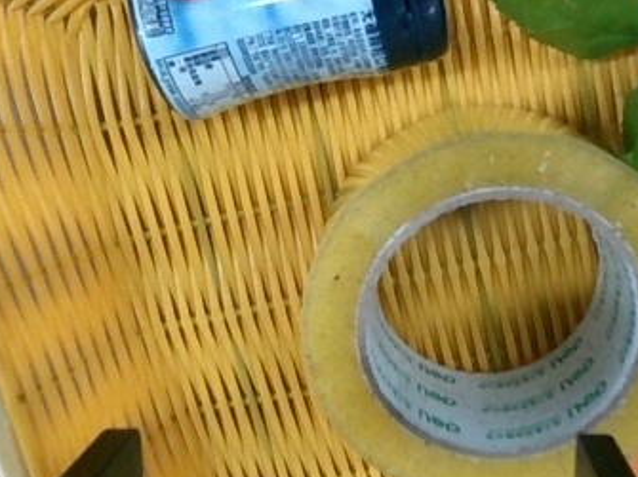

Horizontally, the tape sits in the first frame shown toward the right.
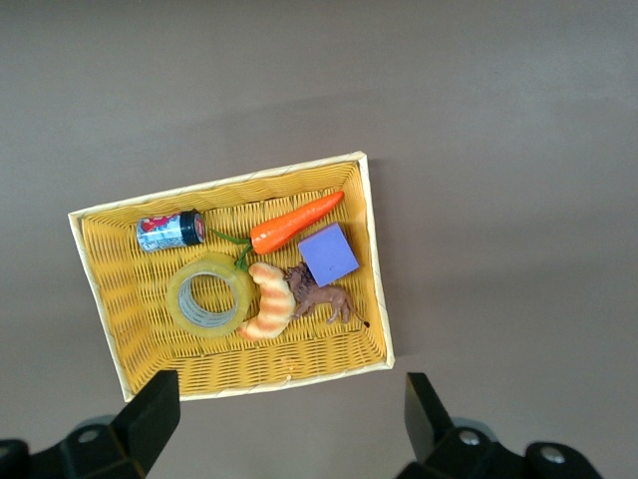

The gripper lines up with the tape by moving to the left.
